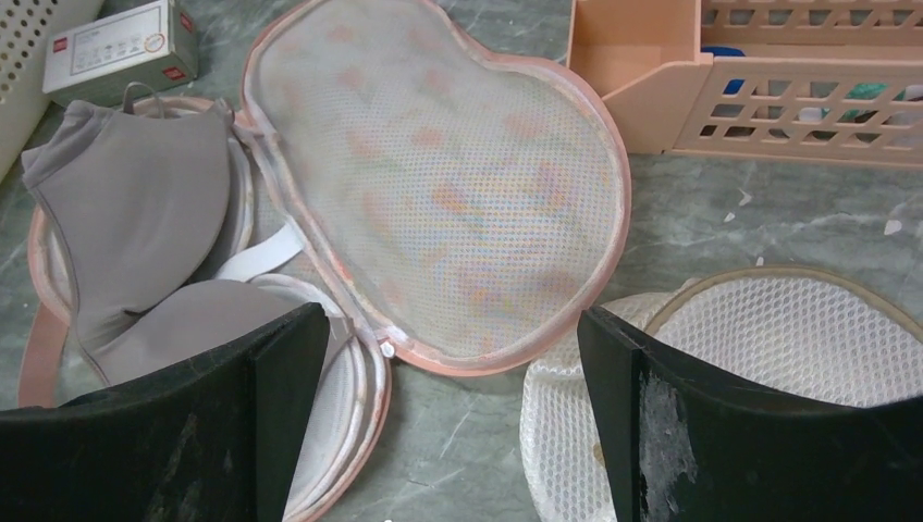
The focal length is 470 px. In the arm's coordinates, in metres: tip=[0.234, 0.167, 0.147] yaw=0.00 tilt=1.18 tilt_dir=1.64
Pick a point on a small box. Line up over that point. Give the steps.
Small box: pixel (130, 48)
Spot straight below the gripper: (495, 354)
Error right in the picture ≈ -0.278 m
Error up in the picture ≈ 0.234 m
Picture right, in the arm's axes = (cos(yaw), sin(yaw)) = (cos(0.00), sin(0.00)) = (1.000, 0.000)
Picture up, in the arm's axes = (-sin(yaw), cos(yaw)) = (0.000, 1.000)
Move = error right × picture right + error up × picture up = -0.278 × (1.000, 0.000) + 0.234 × (0.000, 1.000) = (-0.278, 0.234) m
New position = tip + move = (0.234, 0.167) + (-0.278, 0.234) = (-0.044, 0.401) m
Distance to move = √((-0.278)² + 0.234²) = 0.363 m
Already lined up (within 0.02 m)? 0.363 ≥ 0.02, so no
